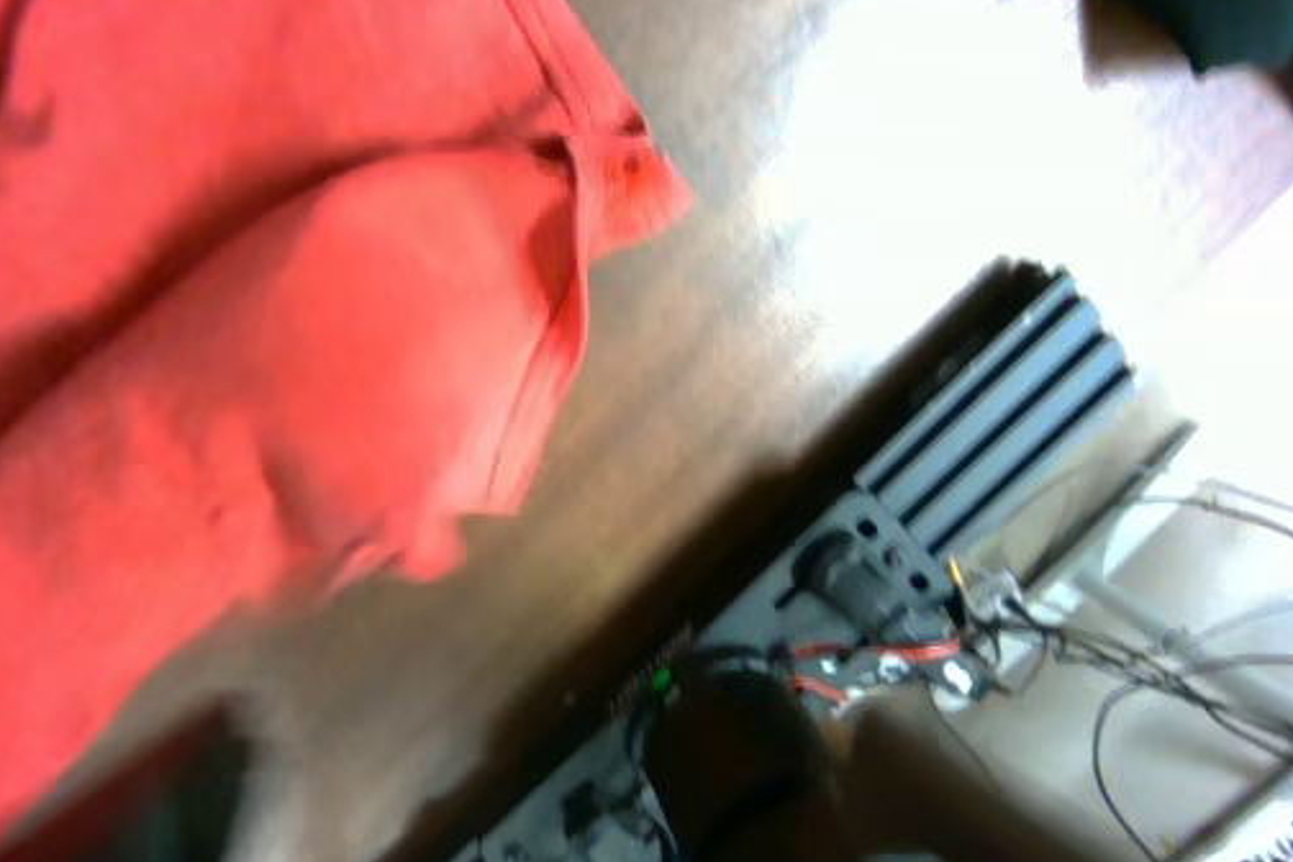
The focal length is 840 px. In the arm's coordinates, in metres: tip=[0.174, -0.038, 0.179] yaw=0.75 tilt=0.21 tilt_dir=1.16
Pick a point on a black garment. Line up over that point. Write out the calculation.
Black garment: pixel (1248, 19)
Where the gripper would land: (444, 378)
Offset right in the picture ≈ 0.251 m
Offset up in the picture ≈ 0.099 m
Picture right, in the arm's axes = (cos(yaw), sin(yaw)) = (cos(0.75), sin(0.75)) = (0.732, 0.682)
Picture up, in the arm's axes = (-sin(yaw), cos(yaw)) = (-0.682, 0.732)
Move = offset right × picture right + offset up × picture up = 0.251 × (0.732, 0.682) + 0.099 × (-0.682, 0.732) = (0.116, 0.244) m
New position = tip + move = (0.174, -0.038) + (0.116, 0.244) = (0.290, 0.206) m
Length of the move = √(0.116² + 0.244²) = 0.270 m
Lined up already (within 0.02 m)? 0.270 ≥ 0.02, so no
